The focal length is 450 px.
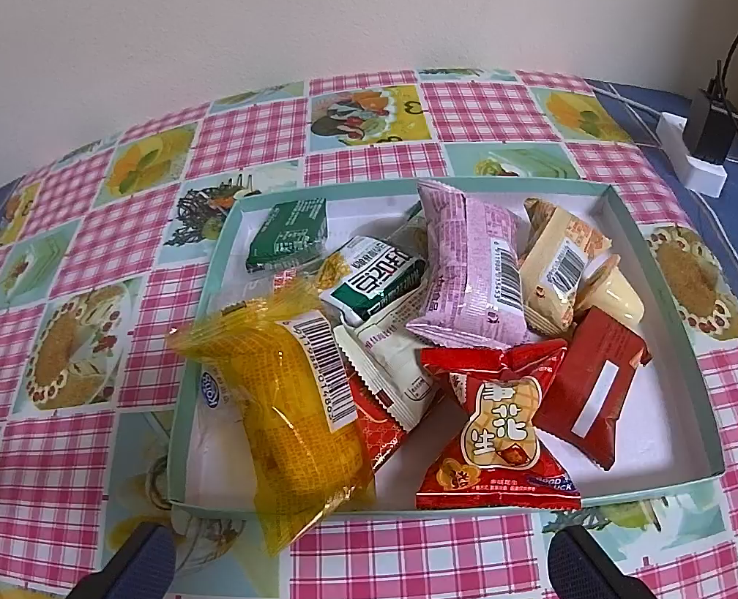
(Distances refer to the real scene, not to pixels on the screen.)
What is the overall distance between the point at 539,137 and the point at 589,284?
21.9 cm

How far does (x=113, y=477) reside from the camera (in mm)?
230

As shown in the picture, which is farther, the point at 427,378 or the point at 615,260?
the point at 615,260

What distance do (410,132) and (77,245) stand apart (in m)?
0.347

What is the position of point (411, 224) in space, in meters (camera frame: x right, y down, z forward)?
(0.028, -0.051, 0.297)

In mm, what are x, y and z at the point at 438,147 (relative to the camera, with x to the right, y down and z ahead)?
(64, -144, 402)

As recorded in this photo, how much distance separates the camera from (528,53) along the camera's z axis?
19.32 inches

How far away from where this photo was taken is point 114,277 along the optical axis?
0.344 m

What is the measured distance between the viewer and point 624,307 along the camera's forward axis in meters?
0.239

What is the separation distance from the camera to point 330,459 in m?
0.166

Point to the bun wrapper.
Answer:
(212, 391)

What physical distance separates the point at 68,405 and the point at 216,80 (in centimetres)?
42.6

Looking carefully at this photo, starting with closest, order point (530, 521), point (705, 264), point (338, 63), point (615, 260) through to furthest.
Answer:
point (530, 521) < point (615, 260) < point (705, 264) < point (338, 63)

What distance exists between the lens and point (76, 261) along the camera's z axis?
1.223ft

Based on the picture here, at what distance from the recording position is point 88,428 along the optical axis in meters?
0.253

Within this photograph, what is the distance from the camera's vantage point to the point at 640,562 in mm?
171

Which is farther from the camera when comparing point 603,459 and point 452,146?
point 452,146

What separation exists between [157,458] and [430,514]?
0.163 meters
